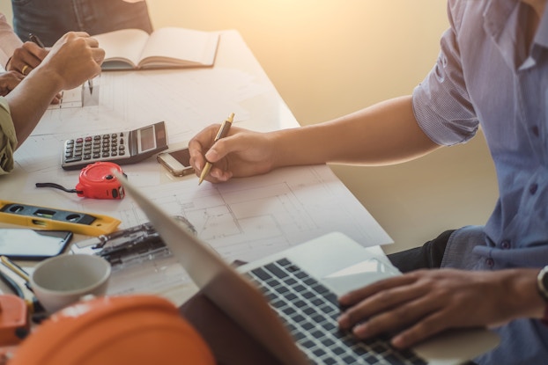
From the viewpoint of this photo, the white smartphone at (x=176, y=162) is 1.47 meters away.
In this image, the depth of the white mug at (x=69, y=280) is roughly 1.13 meters.
The range from the camera to the calculator at (x=114, y=147) is 1.50 meters.
Going straight from the calculator at (x=114, y=147) to the white mug at (x=69, y=280) covers 0.40 meters.
Along the camera's viewing axis, the pen at (x=217, y=138) is 1.45 meters out.
Comparing the surface at (x=373, y=142) and the surface at (x=105, y=241), the more distant object is the surface at (x=373, y=142).
Out of the surface at (x=140, y=97) and the surface at (x=91, y=245), the one further from the camera is the surface at (x=140, y=97).
